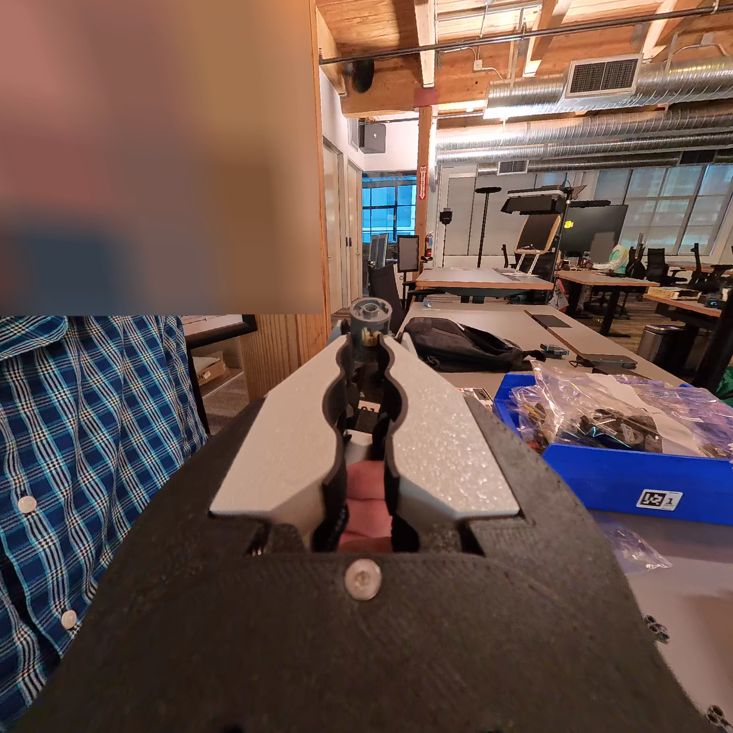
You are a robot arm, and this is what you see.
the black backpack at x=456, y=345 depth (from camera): 82 centimetres.
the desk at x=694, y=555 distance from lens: 34 centimetres.
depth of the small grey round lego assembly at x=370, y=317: 14 centimetres.
